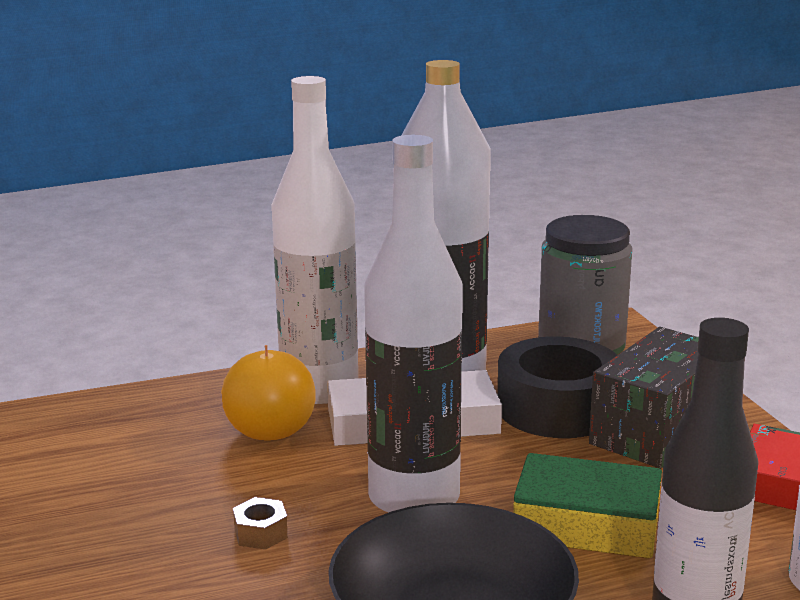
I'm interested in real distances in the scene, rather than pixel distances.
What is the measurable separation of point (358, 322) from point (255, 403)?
1931 mm

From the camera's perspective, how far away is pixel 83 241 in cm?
354.8

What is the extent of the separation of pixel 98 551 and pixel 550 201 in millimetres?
2987

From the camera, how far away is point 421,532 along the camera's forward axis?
3.151 ft

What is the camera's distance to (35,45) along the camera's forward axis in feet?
12.58

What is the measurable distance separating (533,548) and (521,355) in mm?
279

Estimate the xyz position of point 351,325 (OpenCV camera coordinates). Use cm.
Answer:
(-4.5, 2.4, 118.6)

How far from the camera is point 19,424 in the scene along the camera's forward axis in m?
1.16

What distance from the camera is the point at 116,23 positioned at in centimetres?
391.5

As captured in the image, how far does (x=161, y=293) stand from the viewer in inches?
125.78

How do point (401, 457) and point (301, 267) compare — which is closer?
point (401, 457)

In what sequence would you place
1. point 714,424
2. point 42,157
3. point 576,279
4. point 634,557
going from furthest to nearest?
point 42,157, point 576,279, point 634,557, point 714,424

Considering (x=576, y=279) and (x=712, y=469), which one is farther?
(x=576, y=279)

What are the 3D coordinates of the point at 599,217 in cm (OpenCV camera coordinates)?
(20.3, -8.4, 128.5)

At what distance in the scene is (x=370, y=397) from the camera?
39.31 inches

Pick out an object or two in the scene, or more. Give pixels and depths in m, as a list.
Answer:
- bottle (709,478): 0.801 m
- nut (260,523): 0.972 m

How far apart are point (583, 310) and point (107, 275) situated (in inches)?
89.51

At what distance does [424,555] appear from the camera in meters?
0.95
